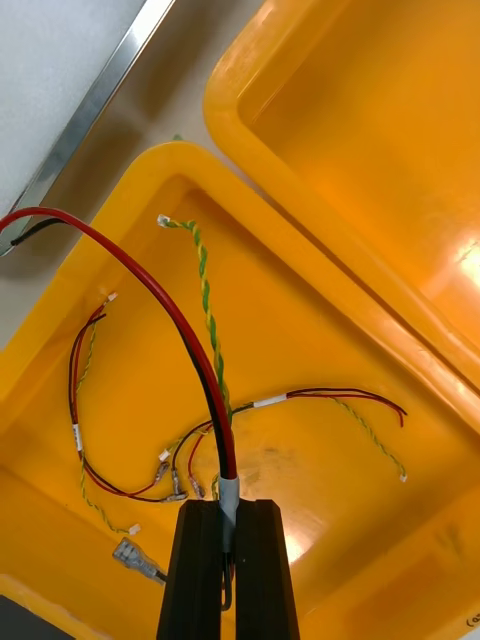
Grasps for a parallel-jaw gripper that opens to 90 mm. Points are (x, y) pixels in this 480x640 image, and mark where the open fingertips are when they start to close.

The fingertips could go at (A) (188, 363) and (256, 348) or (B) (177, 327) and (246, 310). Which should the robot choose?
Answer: B

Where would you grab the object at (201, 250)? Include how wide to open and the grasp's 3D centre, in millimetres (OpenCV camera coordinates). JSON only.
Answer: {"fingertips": [[178, 321], [232, 286]], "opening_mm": 43, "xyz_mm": [-17, -10, 258]}

